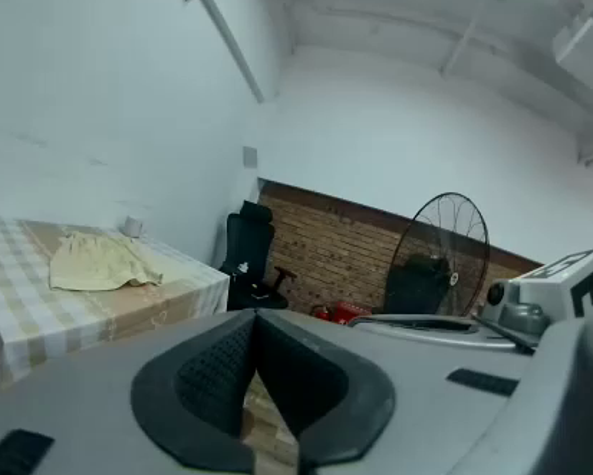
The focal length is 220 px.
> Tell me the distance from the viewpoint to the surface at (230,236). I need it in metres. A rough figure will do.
Roughly 1.86 metres from the viewpoint.
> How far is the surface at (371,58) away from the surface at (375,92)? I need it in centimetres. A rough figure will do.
About 48 centimetres apart.
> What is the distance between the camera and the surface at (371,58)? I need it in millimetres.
I'd say 1884 millimetres.
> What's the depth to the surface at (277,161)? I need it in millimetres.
That's 1982 millimetres.
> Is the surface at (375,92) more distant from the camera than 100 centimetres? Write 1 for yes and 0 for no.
1
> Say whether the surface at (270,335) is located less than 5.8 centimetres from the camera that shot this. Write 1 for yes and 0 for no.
0
